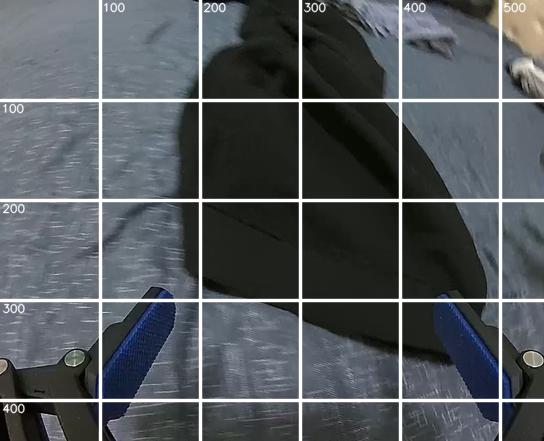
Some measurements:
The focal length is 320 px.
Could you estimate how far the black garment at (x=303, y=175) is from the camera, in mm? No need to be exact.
248
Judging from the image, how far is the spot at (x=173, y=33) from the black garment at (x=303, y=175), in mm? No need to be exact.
346
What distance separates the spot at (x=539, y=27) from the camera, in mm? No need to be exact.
616
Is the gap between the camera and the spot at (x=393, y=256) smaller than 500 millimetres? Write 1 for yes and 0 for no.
1
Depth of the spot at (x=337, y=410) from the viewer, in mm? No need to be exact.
173
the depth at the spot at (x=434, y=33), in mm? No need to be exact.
538
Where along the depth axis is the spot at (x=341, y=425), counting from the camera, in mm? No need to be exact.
166
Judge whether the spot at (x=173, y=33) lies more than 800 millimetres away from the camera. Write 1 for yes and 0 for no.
0
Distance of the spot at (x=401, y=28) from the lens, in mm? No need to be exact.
546
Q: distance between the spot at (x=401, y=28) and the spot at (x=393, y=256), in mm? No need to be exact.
569
